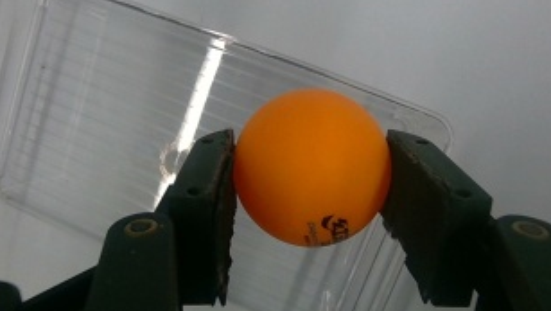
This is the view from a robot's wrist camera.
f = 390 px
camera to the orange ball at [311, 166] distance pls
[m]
roughly 0.074 metres
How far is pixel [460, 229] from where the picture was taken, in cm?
roughly 7.0 centimetres
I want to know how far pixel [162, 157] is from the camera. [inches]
roughly 10.0 inches
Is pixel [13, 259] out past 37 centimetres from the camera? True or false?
false
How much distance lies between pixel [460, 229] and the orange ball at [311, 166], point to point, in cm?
roughly 2.9 centimetres
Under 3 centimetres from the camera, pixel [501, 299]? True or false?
false
